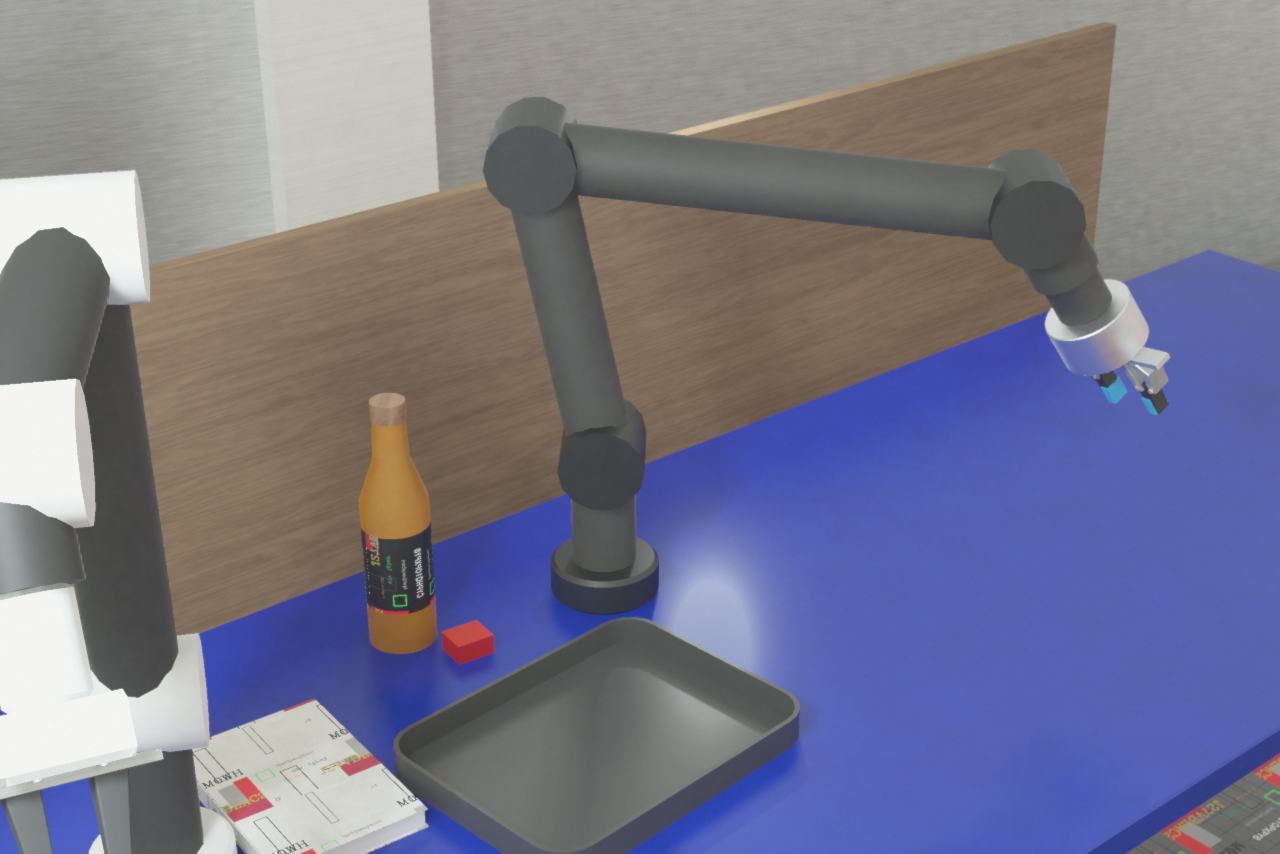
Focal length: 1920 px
Let me know whether the bottle at pixel [396, 537] exceeds 0.3 feet in width. (yes/no) -> No.
How far does the bottle at pixel [396, 537] lie from the point of view of this shot? -> 5.3 feet.
